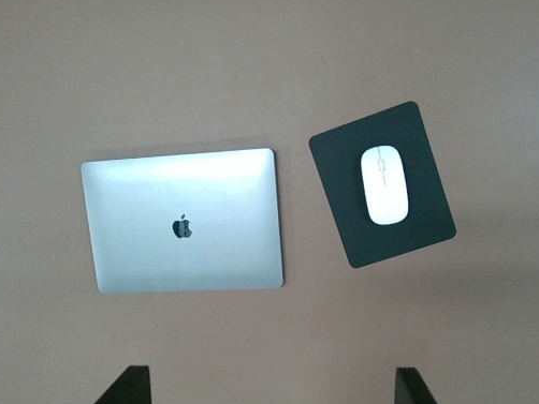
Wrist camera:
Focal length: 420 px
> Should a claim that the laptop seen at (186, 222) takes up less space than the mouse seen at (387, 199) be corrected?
yes
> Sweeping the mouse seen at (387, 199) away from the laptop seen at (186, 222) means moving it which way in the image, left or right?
right
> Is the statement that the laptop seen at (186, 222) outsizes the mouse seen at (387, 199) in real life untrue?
no
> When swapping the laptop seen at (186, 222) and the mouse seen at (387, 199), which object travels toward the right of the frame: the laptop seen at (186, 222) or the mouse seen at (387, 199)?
the laptop
